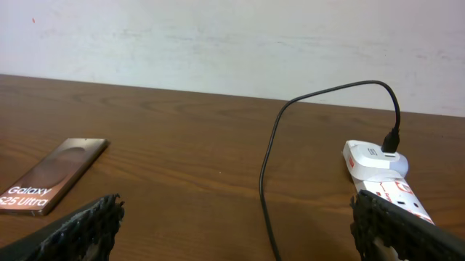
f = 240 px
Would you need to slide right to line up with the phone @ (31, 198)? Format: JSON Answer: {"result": false}
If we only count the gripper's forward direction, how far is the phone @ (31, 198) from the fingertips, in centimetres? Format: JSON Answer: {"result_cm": 16.5}
